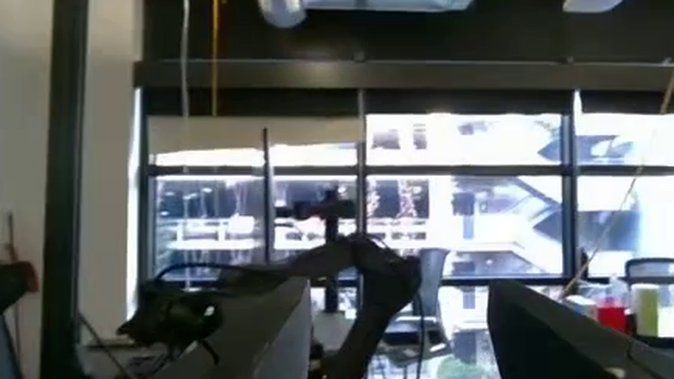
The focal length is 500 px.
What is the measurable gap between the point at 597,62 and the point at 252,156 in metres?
2.615

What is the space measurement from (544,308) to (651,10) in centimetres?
443.8

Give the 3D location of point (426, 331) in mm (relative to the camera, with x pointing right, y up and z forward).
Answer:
(577, -915, 3179)

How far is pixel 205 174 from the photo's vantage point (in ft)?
12.122

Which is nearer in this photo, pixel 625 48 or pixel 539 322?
pixel 539 322

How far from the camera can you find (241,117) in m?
3.725

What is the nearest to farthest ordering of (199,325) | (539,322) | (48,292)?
1. (539,322)
2. (199,325)
3. (48,292)

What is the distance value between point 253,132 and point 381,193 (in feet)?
3.378

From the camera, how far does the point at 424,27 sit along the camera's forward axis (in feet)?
12.061

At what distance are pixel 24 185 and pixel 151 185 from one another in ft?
2.721

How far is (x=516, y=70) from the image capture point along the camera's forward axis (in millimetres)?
3627

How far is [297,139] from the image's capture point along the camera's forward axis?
12.199ft

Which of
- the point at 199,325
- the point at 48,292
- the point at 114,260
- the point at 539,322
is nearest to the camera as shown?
the point at 539,322

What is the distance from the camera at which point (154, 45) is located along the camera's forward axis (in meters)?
3.740

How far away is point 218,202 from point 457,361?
2.083 m

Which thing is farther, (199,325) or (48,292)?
(48,292)

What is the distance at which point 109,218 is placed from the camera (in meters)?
3.490

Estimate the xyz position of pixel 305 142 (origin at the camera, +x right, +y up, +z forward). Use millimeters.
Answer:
(-227, 344, 3716)

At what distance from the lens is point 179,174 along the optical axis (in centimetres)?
369.8

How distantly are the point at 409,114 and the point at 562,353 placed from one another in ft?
12.293

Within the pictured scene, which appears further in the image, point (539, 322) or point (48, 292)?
point (48, 292)

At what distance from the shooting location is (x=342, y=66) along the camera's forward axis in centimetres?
366.3

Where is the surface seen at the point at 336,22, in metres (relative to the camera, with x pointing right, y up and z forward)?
(0.000, 1.208, 3.694)
